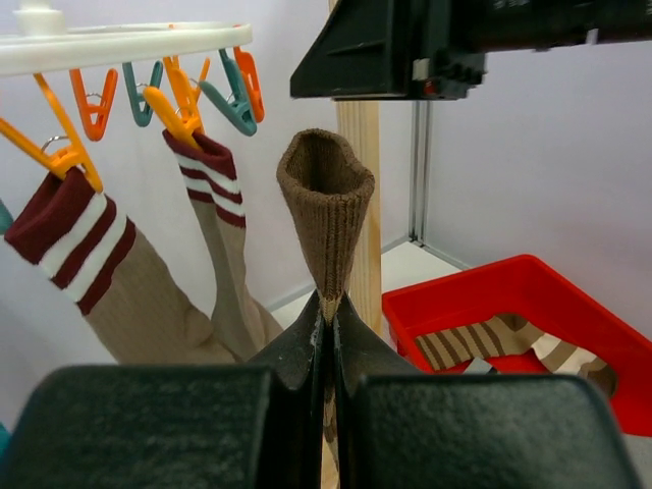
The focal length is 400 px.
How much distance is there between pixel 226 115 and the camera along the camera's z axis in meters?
0.301

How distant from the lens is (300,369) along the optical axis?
0.252ft

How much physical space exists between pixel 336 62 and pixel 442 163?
63.2 cm

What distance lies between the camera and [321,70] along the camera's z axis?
0.229 m

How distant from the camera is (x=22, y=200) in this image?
1.554 feet

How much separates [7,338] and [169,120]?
0.465 m

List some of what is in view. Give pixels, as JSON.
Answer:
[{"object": "brown sock", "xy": [326, 194]}]

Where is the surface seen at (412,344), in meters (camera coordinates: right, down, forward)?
(0.108, 0.133, 0.539)

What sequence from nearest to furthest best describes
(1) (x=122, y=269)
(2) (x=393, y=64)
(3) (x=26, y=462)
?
(3) (x=26, y=462) → (2) (x=393, y=64) → (1) (x=122, y=269)

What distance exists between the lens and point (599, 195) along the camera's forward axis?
1.946 feet

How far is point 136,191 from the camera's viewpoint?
0.545 metres

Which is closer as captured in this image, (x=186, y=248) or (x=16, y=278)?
(x=16, y=278)

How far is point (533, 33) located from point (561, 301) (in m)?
0.548

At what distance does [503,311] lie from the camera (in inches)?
26.72

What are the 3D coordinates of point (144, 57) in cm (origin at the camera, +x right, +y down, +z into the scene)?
(-10.6, -10.6, 22.3)

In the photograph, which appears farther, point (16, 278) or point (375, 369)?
point (16, 278)

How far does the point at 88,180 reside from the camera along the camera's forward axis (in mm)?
221

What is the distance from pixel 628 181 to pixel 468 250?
0.332m
